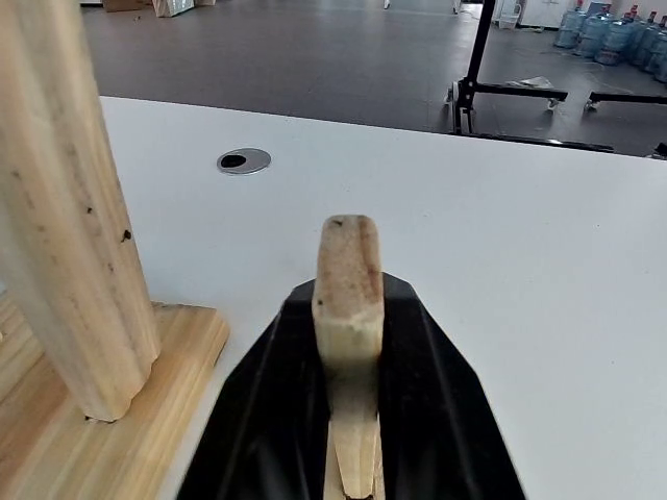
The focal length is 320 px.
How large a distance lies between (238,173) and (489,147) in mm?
259

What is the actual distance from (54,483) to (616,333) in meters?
0.297

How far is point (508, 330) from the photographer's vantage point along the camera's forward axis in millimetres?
195

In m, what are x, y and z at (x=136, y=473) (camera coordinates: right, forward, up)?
(-0.084, 0.130, -0.086)

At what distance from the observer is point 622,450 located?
152 mm

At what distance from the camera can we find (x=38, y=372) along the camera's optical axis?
0.153 meters

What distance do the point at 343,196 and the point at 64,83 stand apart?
0.218 m

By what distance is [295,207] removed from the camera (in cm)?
27.1

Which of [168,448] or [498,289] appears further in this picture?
[498,289]

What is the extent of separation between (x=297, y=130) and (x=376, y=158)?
0.334 feet

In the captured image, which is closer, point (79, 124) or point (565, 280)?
point (79, 124)

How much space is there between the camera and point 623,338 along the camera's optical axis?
192 mm

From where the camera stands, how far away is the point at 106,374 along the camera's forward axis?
124mm

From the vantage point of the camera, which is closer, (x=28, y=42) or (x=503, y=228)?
(x=28, y=42)

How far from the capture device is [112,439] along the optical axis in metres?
0.137

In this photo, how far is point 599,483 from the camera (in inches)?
5.64

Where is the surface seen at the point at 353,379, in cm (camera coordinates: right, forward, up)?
(0.3, 6.8, -2.4)

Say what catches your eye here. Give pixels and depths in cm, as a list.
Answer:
- short crossbar (348,270): 6.7 cm
